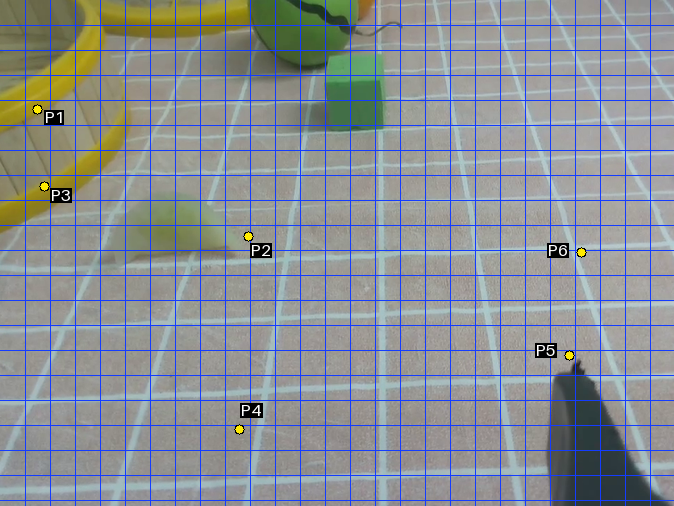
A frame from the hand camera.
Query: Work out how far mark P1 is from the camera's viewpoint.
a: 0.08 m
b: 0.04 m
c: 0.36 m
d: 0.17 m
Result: c: 0.36 m
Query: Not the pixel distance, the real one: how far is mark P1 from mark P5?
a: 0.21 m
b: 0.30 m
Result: b: 0.30 m
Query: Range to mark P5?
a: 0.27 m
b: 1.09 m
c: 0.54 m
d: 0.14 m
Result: a: 0.27 m
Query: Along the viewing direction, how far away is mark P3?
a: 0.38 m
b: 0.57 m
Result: a: 0.38 m
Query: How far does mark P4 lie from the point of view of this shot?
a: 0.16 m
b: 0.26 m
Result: b: 0.26 m
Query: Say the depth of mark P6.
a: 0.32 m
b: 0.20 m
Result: a: 0.32 m
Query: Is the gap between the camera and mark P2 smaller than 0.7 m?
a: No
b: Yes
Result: b: Yes
